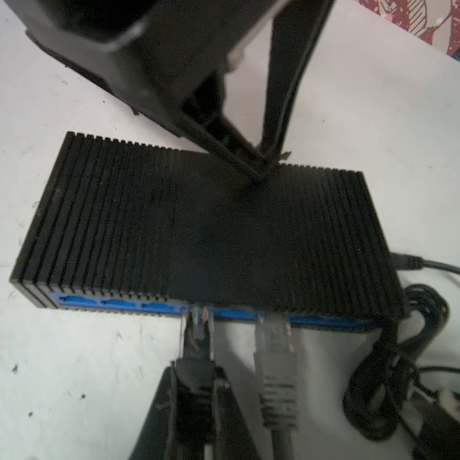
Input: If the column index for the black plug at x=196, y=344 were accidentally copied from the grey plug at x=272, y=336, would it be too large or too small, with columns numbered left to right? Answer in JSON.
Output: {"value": "too large"}
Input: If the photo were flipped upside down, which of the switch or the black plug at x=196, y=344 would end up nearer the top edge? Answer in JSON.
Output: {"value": "the black plug"}
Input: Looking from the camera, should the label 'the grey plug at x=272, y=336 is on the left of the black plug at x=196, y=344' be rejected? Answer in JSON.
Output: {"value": "yes"}
